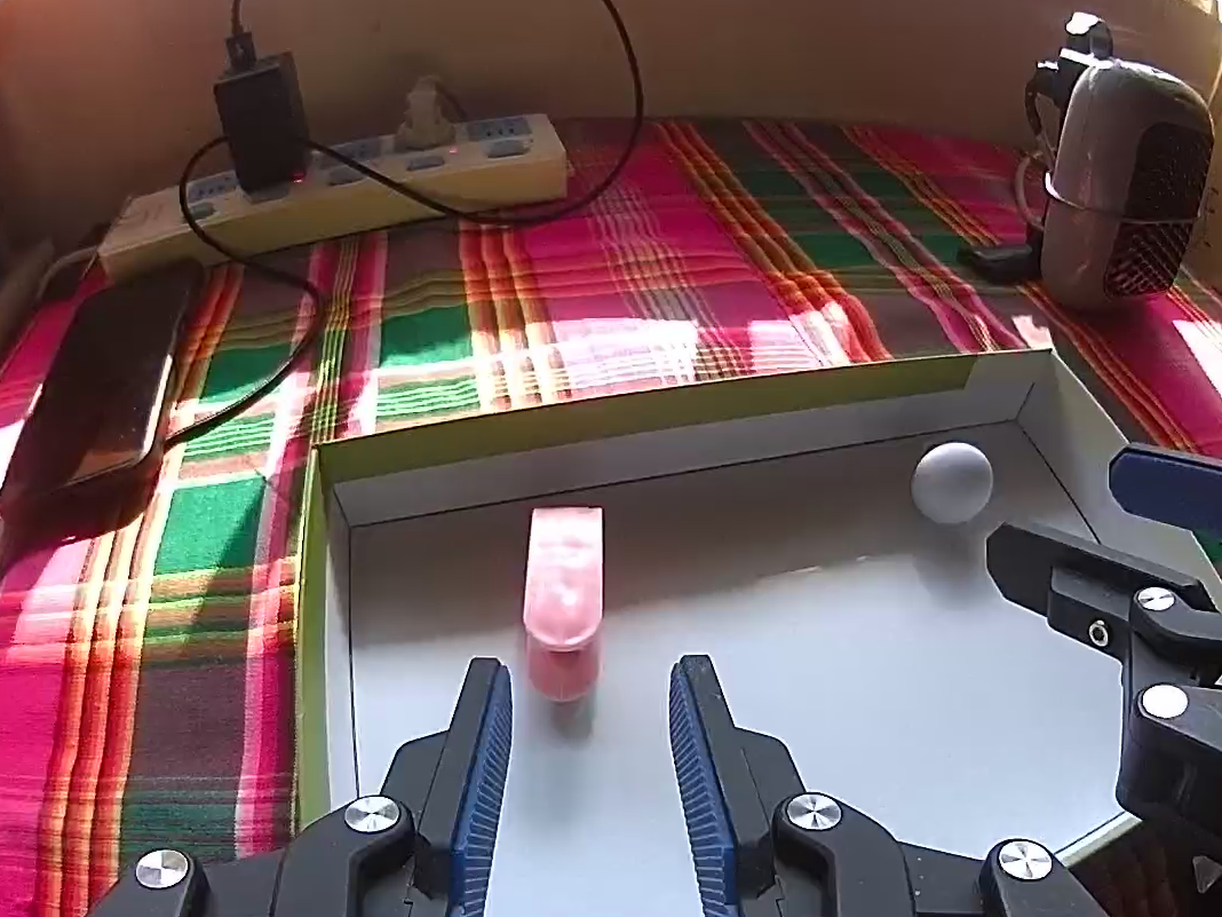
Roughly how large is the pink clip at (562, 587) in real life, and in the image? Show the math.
Real size ≈ 4.8 cm
Endpoints: (562, 507), (562, 701)
Size in pixels = 701 − 507 = 194 px
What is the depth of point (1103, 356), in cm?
26.5
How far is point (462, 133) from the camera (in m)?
0.346
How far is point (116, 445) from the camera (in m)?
0.209
